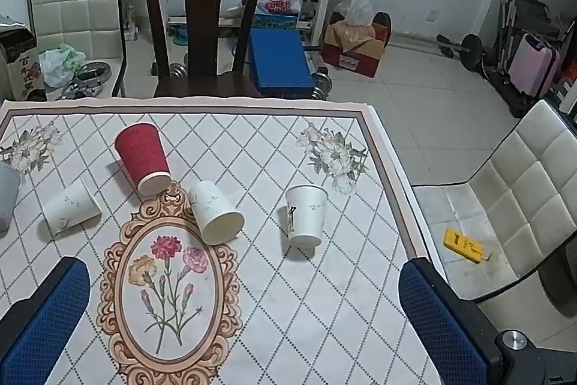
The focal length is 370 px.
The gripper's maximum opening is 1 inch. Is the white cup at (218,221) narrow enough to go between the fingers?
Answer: No.
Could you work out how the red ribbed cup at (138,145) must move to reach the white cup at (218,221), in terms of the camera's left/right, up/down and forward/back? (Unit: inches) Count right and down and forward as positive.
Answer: (5.6, 4.6, -2.8)
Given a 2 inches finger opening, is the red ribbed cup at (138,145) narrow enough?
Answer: No.
